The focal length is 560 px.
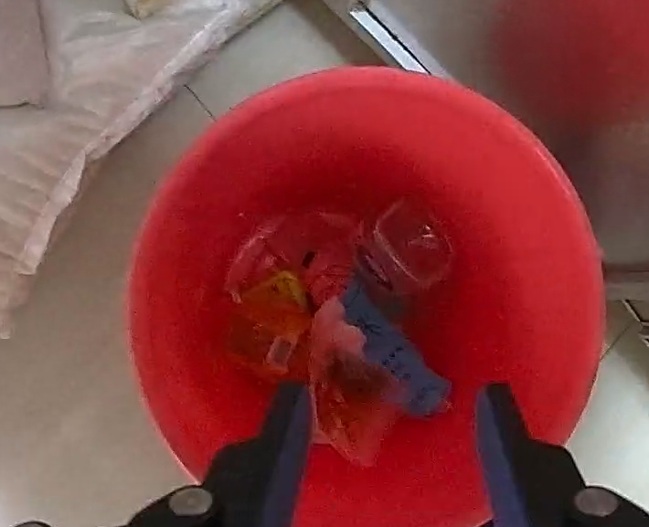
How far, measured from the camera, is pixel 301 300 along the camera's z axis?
1.409 feet

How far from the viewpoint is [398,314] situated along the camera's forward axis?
1.369 feet

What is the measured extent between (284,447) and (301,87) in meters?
0.19

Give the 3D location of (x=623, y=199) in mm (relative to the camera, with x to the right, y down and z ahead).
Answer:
(205, -43, 343)

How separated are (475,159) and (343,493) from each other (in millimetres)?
197

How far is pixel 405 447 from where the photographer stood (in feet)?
1.13

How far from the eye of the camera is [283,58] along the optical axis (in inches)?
19.73

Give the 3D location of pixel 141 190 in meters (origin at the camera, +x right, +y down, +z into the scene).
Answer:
(-0.166, -0.064, 0.482)

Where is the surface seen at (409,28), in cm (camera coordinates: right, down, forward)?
(6.3, -18.2, 40.2)

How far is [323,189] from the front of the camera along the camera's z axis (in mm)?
398

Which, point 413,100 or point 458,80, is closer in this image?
point 413,100

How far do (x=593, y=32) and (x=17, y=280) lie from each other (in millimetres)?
381

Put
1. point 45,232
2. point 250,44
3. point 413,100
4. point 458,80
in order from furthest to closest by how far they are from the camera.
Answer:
point 250,44 > point 458,80 > point 45,232 > point 413,100

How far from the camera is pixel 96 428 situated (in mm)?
473

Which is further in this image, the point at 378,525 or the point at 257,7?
the point at 257,7

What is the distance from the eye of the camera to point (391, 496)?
29.1 cm

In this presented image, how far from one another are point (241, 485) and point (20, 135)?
1.023 feet

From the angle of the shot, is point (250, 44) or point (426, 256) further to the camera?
point (250, 44)

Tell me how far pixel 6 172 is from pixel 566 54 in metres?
0.35

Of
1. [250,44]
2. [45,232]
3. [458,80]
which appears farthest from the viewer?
[250,44]

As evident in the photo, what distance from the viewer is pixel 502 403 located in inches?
3.99

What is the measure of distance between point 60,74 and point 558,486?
35.1cm

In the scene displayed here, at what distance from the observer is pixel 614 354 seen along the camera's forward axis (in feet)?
1.72
